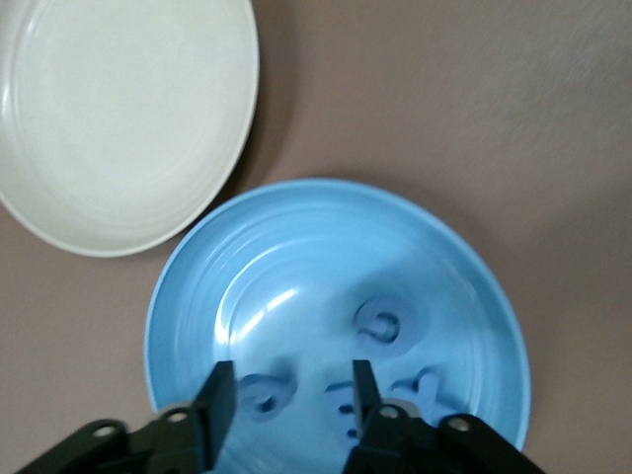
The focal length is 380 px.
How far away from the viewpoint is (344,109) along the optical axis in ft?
0.667

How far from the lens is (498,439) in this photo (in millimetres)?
99

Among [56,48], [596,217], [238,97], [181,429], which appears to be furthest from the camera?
[56,48]

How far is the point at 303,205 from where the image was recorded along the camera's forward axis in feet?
0.650

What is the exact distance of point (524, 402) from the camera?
17.2 cm

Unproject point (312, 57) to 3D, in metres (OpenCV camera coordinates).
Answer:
(-0.003, -0.097, 0.205)

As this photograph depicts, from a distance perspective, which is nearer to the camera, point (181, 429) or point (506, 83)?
point (181, 429)

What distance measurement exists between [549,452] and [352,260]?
140 mm

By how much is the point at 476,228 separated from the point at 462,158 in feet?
0.118

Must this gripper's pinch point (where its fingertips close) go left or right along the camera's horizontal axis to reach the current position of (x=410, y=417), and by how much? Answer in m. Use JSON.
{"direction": "right", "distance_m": 0.038}

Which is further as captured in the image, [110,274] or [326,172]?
[110,274]

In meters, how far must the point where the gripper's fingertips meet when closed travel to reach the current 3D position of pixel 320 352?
0.052

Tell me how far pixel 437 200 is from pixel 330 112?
0.074 metres

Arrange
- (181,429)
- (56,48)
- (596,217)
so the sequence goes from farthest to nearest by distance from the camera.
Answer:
(56,48), (596,217), (181,429)

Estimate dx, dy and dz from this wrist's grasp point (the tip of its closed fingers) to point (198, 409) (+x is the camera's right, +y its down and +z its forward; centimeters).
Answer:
(-2.7, -0.6, -4.4)

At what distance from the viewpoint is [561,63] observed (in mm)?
177

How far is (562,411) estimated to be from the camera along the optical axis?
0.190m

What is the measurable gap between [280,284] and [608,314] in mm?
164

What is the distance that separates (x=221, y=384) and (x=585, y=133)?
194 mm

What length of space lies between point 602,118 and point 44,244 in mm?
338

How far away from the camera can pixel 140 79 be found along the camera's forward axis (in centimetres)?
23.1

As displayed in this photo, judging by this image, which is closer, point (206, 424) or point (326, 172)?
point (206, 424)

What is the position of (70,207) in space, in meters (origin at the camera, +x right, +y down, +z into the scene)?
(-0.159, -0.020, 0.243)

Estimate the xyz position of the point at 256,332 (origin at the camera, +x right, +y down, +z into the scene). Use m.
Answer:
(-0.036, 0.054, 0.222)

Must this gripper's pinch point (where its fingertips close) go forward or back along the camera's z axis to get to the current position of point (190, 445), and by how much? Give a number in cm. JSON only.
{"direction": "back", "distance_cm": 6.9}

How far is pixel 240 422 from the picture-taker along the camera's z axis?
0.220 m

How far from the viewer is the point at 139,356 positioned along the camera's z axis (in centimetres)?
25.0
